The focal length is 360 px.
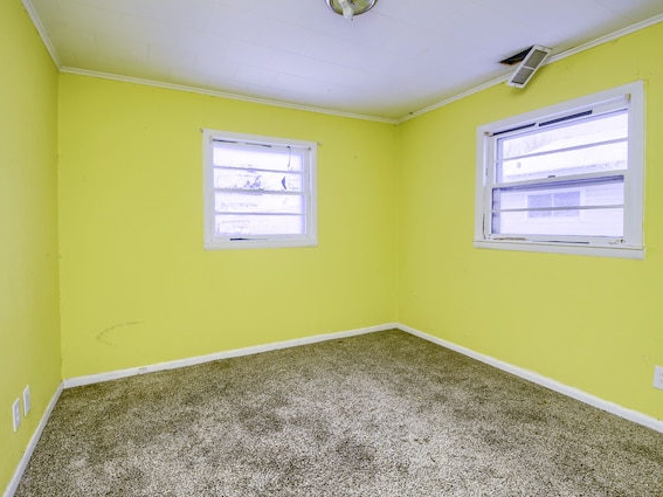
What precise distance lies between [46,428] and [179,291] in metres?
1.24

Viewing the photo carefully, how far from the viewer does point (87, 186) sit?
2.67 meters

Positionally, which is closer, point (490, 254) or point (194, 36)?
point (194, 36)

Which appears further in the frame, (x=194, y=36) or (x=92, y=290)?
(x=92, y=290)

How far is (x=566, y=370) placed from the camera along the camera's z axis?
8.50 feet

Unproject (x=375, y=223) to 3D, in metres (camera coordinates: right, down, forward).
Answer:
(0.50, -0.28, 4.07)

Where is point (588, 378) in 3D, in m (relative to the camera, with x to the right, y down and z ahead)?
(1.74, 0.88, 2.47)

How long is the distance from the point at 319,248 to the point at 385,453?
215 centimetres

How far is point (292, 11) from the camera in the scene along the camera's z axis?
199 cm

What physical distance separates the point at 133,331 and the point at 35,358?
87 cm

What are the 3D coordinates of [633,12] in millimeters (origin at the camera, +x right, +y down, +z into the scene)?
(1685, -1320, 2045)

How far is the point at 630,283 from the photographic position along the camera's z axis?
7.42ft

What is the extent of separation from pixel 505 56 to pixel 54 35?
9.74 feet

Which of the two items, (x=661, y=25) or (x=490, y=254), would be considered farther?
(x=490, y=254)

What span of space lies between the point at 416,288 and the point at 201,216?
2340 millimetres

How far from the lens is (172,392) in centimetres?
258

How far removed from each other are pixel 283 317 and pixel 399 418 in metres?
1.61

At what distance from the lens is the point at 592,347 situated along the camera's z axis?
245 cm

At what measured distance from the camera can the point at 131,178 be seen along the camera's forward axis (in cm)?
282

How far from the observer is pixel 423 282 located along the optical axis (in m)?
3.84

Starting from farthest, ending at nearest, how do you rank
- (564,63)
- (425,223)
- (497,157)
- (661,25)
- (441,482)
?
(425,223) > (497,157) > (564,63) > (661,25) > (441,482)

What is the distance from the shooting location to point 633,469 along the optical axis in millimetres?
1797

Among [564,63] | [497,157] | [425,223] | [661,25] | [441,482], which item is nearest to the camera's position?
[441,482]
